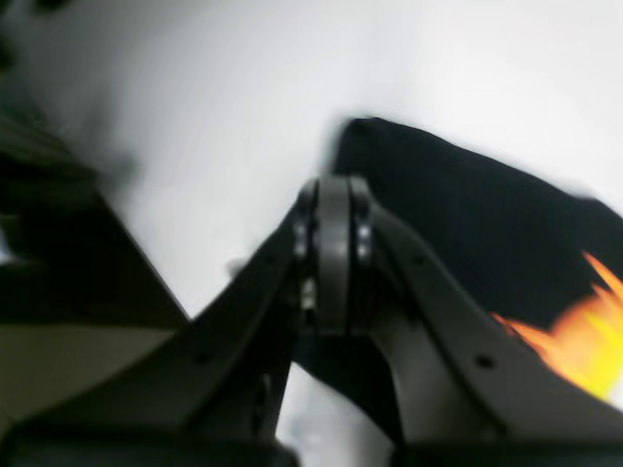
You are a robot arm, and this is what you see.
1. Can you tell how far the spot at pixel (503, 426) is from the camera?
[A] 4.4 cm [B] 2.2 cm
[A] 4.4 cm
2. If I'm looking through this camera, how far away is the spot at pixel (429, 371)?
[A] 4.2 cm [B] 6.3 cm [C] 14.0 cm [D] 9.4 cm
[B] 6.3 cm
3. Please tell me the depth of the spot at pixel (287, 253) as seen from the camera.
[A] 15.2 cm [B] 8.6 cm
[B] 8.6 cm
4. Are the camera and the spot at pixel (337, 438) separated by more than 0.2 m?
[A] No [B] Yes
[B] Yes
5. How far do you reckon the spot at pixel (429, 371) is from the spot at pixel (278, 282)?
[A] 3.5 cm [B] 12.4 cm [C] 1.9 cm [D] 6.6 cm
[A] 3.5 cm
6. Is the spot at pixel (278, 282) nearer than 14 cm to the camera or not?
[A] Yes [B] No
[A] Yes
